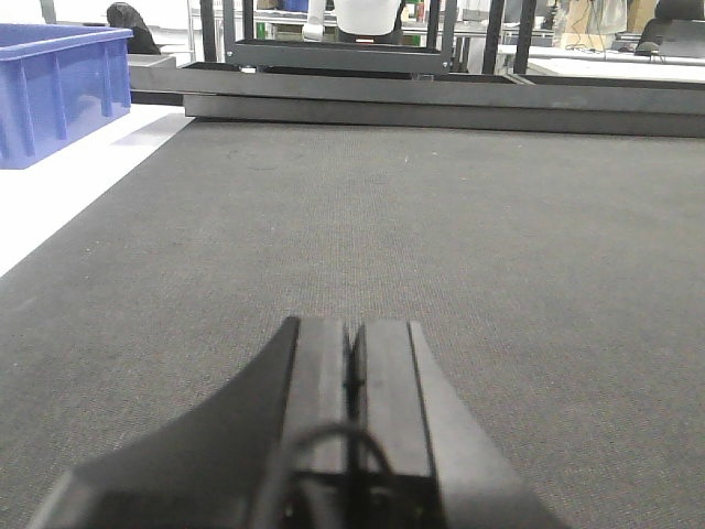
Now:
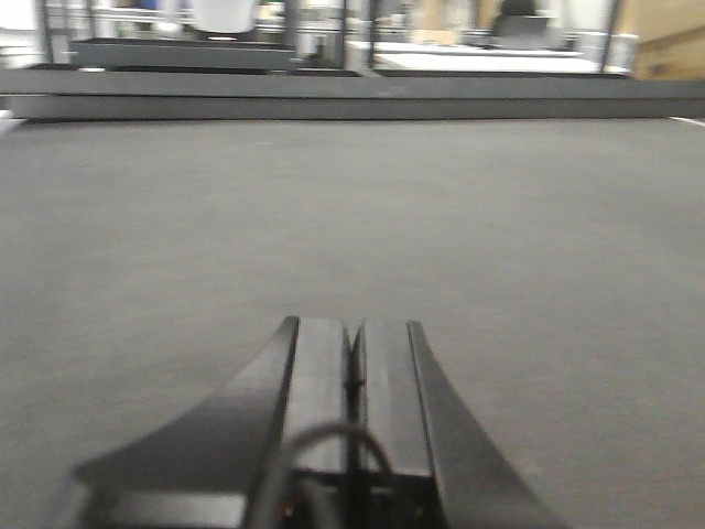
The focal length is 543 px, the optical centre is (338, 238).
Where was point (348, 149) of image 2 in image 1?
[369, 156]
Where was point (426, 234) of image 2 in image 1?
[456, 254]
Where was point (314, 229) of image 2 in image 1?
[333, 247]
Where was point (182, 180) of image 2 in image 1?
[194, 189]
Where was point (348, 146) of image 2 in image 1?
[369, 153]
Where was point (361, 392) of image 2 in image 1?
on the gripper
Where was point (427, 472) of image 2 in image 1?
on the gripper
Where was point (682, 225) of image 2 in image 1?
out of view
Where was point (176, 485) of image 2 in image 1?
on the gripper
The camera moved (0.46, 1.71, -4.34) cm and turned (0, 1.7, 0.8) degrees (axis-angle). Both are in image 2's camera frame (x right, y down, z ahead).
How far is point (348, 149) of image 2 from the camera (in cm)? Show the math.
Same point in image 1: (369, 156)
Lens distortion: small
Corrected for the turn = (369, 156) rotated by (0, -1.7, -0.8) degrees = (352, 156)
Parallax in y = 156 - 149 = 7 px, too small to triangulate
Estimated depth ≈ 83.3 cm
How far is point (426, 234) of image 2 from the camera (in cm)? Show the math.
Same point in image 1: (456, 254)
Lens distortion: small
Corrected for the turn = (456, 254) rotated by (0, -1.7, -0.8) degrees = (439, 252)
Parallax in y = 252 - 234 = 18 px
Pixels from centre = 252 - 238 = 14 px
Depth = (focal length × move down - pixels from centre × move ahead) / parallax = (543 × 1.71 - 14 × (-4.34)) / 18 = (928.53 - (-60.76)) / 18 = 989.29 / 18 = 55.0 cm
